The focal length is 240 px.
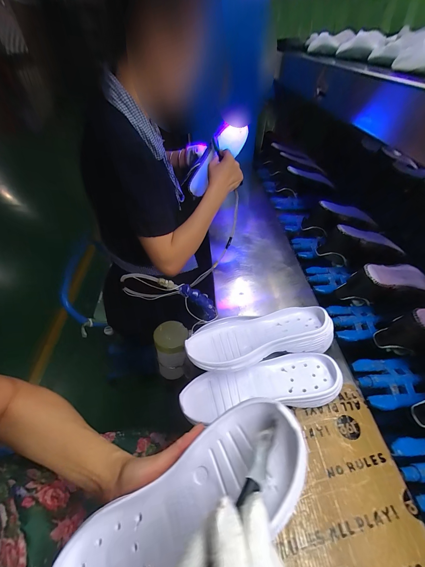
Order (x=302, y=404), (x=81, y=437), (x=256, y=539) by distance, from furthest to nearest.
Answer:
(x=302, y=404)
(x=81, y=437)
(x=256, y=539)

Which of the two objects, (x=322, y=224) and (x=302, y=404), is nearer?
(x=302, y=404)

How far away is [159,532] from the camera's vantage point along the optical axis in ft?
0.73

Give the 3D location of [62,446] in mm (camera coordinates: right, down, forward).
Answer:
(-190, 207, 307)

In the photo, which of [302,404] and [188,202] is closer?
[302,404]

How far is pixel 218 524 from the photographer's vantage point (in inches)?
6.22

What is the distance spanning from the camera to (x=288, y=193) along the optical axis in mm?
953

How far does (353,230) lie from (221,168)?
38.0 cm

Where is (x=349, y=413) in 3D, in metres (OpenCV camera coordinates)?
(0.221, 0.210, 0.393)

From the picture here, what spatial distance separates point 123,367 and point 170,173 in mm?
837

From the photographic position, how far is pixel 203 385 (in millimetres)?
414

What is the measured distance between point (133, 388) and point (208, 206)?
922 mm

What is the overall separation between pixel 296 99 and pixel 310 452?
3.695 ft

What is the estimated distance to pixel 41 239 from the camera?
42.18 inches

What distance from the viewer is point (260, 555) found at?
0.15 m

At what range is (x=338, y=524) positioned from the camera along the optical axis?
30.7 cm

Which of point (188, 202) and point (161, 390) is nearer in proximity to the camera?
point (188, 202)

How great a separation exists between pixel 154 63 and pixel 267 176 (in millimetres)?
772

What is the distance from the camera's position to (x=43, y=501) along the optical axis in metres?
0.30

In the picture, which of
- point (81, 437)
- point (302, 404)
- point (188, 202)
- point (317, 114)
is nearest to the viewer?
point (81, 437)

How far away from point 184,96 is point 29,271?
1.11 m

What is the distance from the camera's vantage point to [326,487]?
13.06 inches

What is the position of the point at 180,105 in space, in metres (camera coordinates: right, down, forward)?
(-0.077, -0.434, 0.593)
